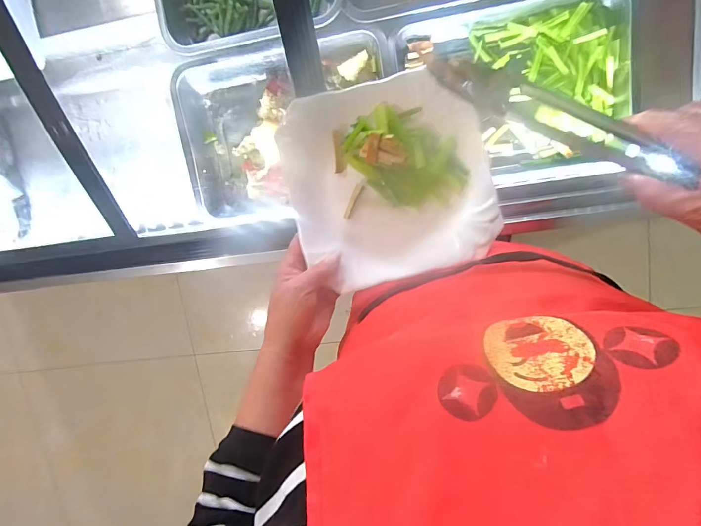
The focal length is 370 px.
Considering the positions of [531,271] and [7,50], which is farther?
[7,50]

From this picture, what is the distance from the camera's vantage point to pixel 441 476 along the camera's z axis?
0.517ft

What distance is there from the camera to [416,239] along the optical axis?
1.421 ft

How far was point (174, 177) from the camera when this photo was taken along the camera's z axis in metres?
0.839

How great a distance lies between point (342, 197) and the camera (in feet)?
1.418

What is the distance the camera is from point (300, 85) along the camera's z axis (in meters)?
0.424

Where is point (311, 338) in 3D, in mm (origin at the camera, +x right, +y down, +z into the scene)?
(-42, 82, 407)

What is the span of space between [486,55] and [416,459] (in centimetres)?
62.8

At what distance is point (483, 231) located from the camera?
41.6 cm

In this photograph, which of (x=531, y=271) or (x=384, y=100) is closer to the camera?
(x=531, y=271)

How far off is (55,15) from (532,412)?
0.861m

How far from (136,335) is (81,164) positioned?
1.429 metres

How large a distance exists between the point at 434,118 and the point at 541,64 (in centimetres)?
28.7

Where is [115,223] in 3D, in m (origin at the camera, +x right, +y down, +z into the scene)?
(-0.360, -0.060, 0.573)

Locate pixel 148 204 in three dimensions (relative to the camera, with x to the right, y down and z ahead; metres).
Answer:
(-0.436, -0.126, 0.809)

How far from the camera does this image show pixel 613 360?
16.9 cm

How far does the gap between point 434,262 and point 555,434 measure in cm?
27.8

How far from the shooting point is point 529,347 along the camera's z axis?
0.619 feet

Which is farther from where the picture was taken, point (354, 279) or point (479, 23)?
point (479, 23)

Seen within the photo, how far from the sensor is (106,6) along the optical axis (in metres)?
0.597

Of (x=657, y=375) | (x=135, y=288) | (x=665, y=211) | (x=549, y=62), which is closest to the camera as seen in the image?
(x=657, y=375)

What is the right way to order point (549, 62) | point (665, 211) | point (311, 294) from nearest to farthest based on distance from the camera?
point (665, 211) → point (311, 294) → point (549, 62)

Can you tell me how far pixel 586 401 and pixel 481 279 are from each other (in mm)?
167
